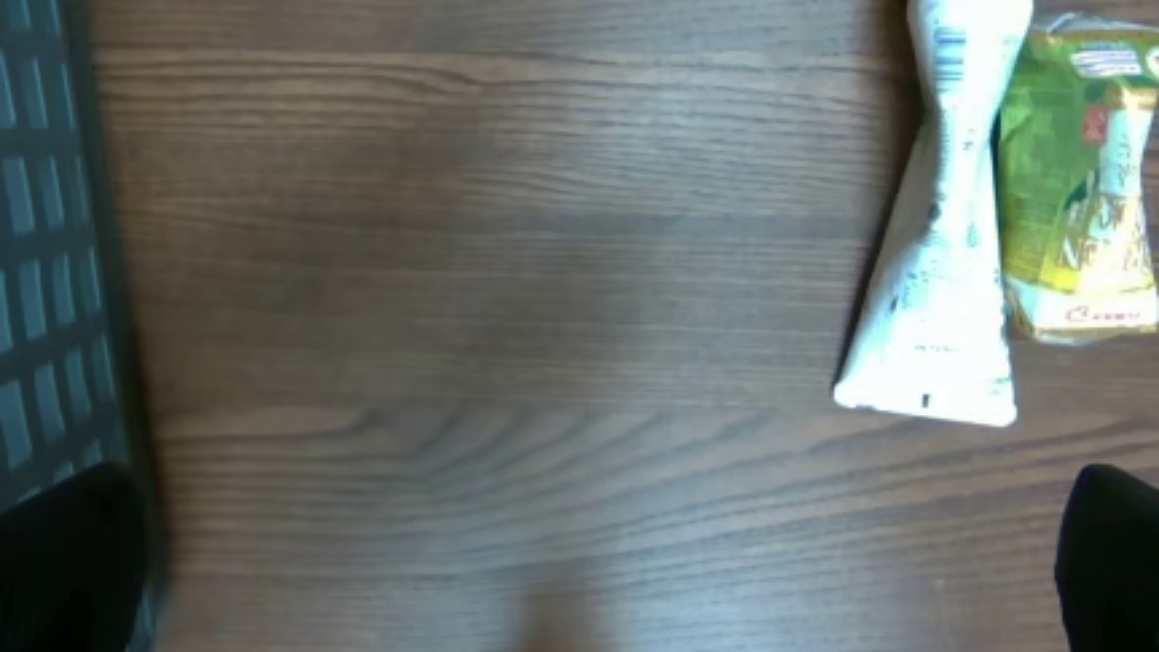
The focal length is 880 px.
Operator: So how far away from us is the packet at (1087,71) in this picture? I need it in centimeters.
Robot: 33.5
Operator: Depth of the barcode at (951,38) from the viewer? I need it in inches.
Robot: 13.3
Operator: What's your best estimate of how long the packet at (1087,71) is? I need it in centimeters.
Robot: 13.4
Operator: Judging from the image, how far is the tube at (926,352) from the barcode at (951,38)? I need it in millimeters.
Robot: 134
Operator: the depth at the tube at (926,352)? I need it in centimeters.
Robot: 37.6
